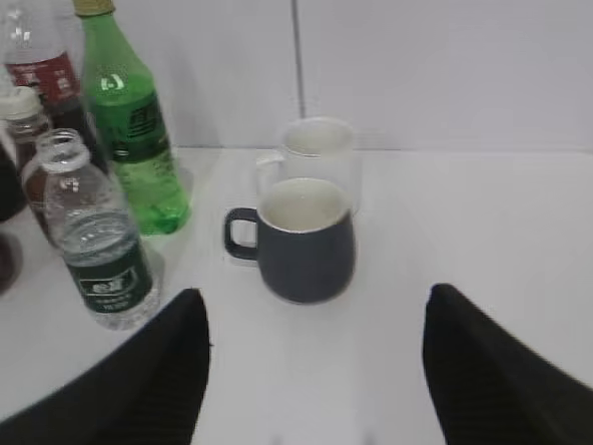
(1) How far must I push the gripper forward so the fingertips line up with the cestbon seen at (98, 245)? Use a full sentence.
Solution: The forward offset of the cestbon seen at (98, 245) from the gripper's fingertips along the gripper's axis is 22.6 centimeters.
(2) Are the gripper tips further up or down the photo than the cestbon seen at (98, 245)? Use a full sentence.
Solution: In the photo, the gripper tips appear further down.
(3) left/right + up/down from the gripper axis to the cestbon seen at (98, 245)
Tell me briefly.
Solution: You'd move 15.6 centimeters left and 9.1 centimeters down.
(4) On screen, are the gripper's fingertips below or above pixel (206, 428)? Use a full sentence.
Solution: The gripper's fingertips appear above pixel (206, 428) in the picture.
